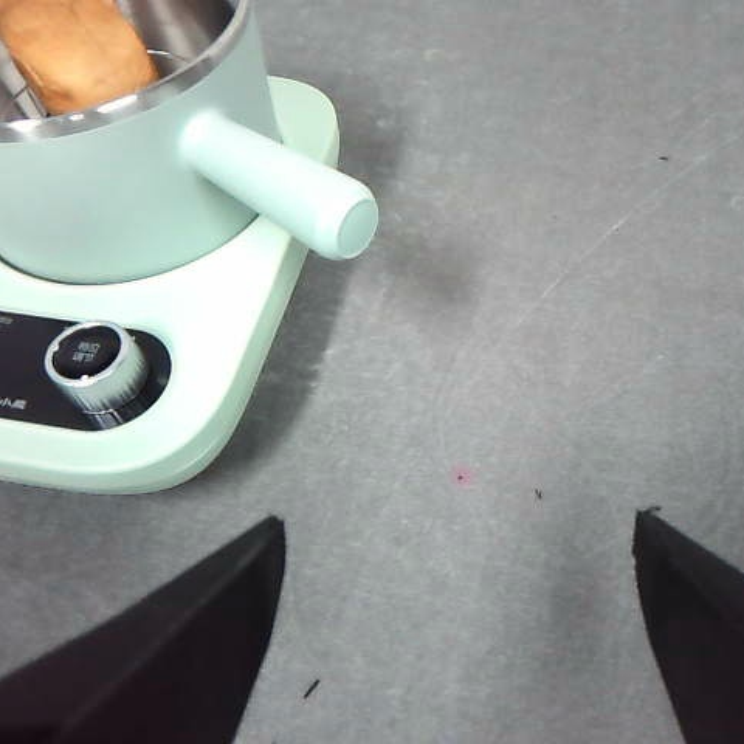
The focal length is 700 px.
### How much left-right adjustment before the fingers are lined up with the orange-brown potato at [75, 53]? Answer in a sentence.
The sideways correction needed to align the end effector with the orange-brown potato at [75, 53] is 151 millimeters left.

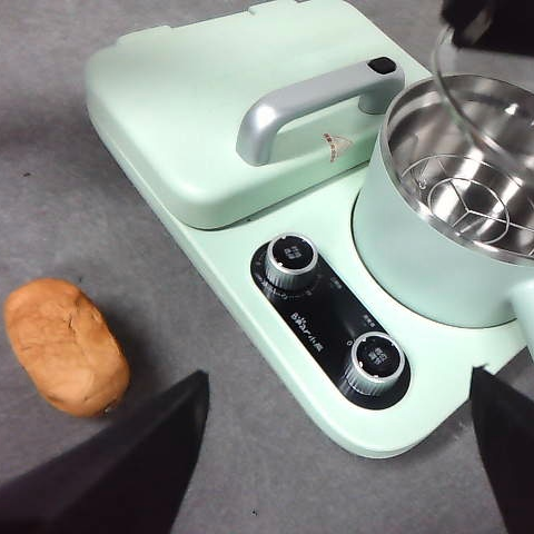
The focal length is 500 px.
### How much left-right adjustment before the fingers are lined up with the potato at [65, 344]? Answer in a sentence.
The sideways correction needed to align the end effector with the potato at [65, 344] is 158 millimeters left.

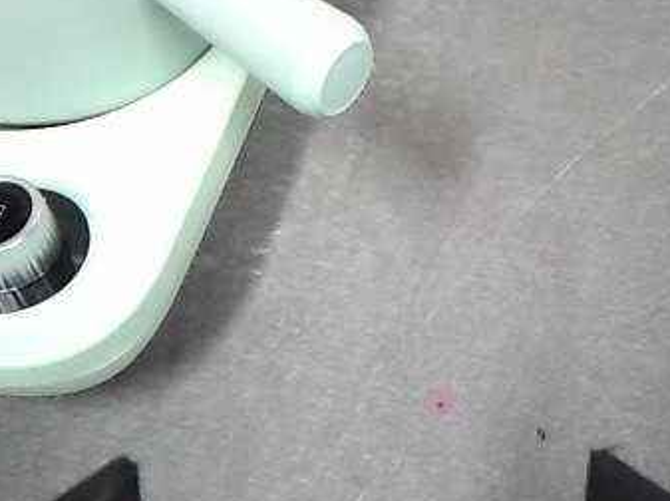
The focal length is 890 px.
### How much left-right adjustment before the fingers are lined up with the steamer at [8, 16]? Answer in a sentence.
The sideways correction needed to align the end effector with the steamer at [8, 16] is 112 millimeters left.

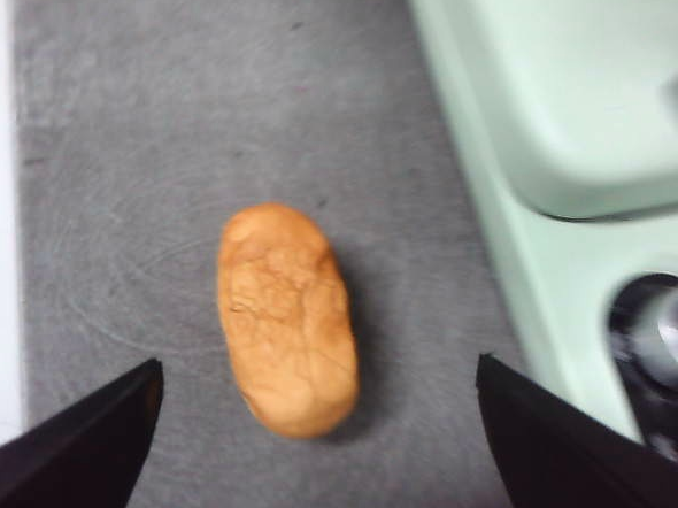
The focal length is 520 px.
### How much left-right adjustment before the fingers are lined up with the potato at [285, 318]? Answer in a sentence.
The sideways correction needed to align the end effector with the potato at [285, 318] is 13 millimeters left.

